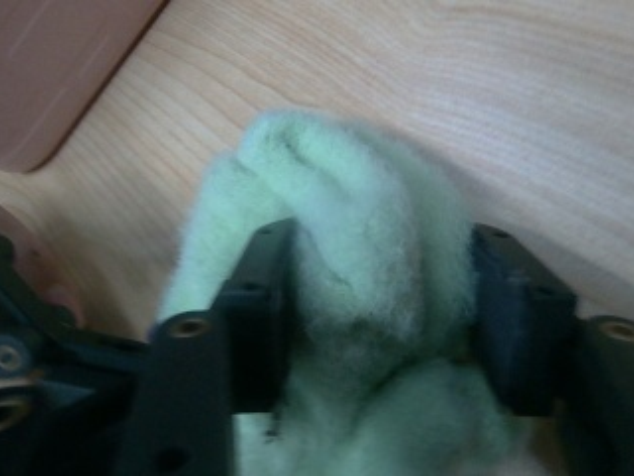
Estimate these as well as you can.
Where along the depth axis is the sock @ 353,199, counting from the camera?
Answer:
Depth: 8.7cm.
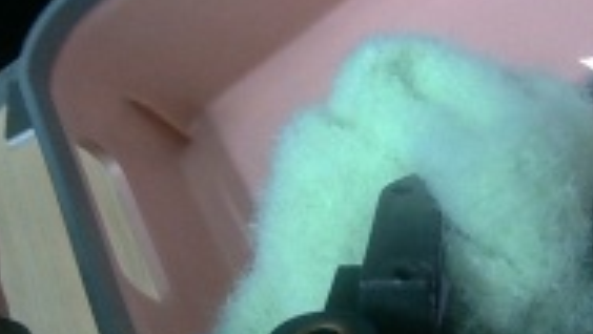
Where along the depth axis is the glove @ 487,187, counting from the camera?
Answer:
Depth: 8.4cm.
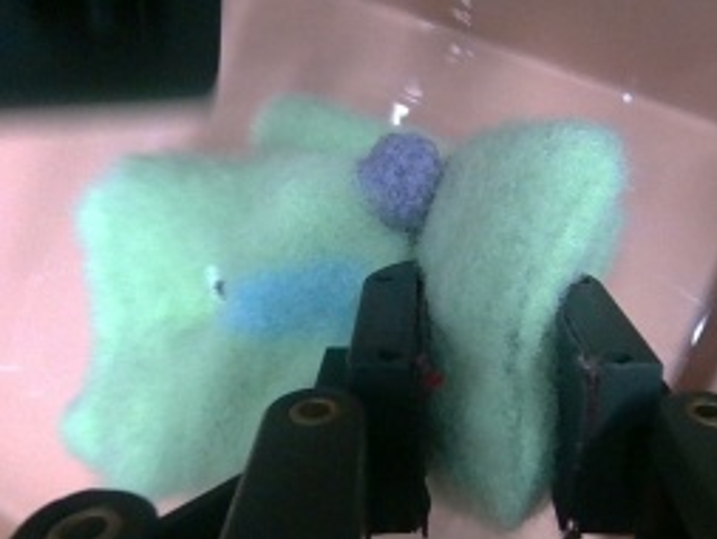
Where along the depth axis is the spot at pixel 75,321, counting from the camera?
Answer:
Depth: 18.6cm.
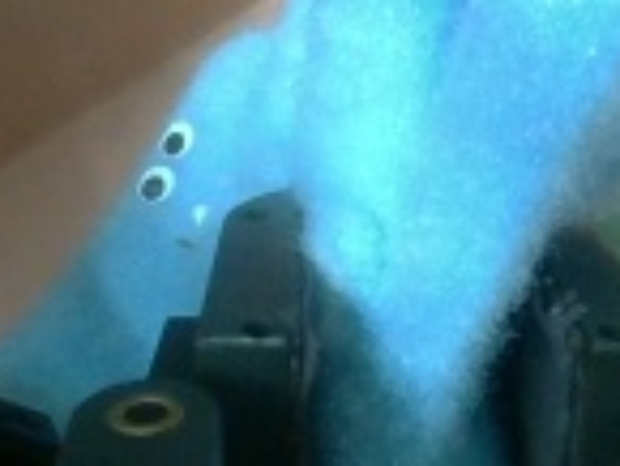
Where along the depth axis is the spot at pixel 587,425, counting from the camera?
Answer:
Depth: 7.0cm.
